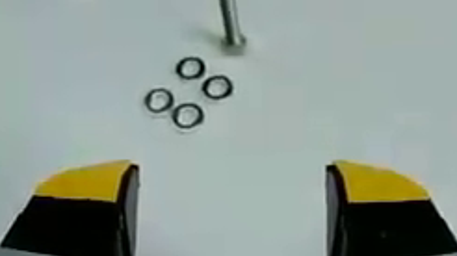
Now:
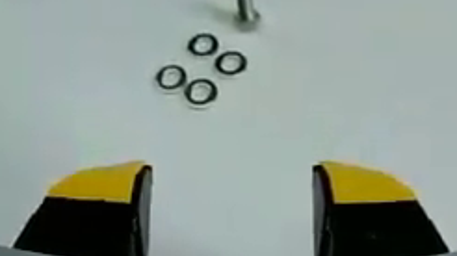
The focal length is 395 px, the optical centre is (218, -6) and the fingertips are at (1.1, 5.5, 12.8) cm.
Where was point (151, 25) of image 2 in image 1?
[140, 44]
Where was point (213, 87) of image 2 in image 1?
[200, 111]
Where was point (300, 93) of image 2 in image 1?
[287, 117]
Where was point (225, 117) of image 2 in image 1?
[213, 141]
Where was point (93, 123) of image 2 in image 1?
[83, 141]
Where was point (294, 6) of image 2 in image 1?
[282, 29]
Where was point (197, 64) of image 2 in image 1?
[185, 87]
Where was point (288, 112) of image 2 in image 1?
[276, 135]
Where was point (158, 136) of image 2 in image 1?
[147, 155]
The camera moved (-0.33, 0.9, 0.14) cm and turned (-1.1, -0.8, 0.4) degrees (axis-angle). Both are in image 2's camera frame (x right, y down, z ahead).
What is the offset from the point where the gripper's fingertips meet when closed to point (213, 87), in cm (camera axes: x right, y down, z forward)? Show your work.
Match in image 1: (200, 111)
Lens distortion: too large to triangulate
Depth ≈ 20.8 cm
Right of the camera = (x − centre x) × depth ÷ focal length = (213 − 218) × 20.8 ÷ 395 = -0.3 cm
Down from the camera = (y − centre y) × depth ÷ focal length = (87 − (-6)) × 20.8 ÷ 395 = 4.9 cm
From the fingertips = (right, down, depth) − fingertips = (-0.3, 4.9, 20.8) − (1.1, 5.5, 12.8) = (-1.4, -0.6, 8.0) cm
Between the fingers? no
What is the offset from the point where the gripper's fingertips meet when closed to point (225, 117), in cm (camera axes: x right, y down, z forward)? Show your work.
Match in image 1: (213, 141)
Lens distortion: too large to triangulate
Depth ≈ 19.4 cm
Right of the camera ≈ 0.4 cm
Down from the camera ≈ 6.3 cm
From the fingertips = (right, down, depth) − fingertips = (0.4, 6.3, 19.4) − (1.1, 5.5, 12.8) = (-0.7, 0.8, 6.6) cm
Between the fingers? no
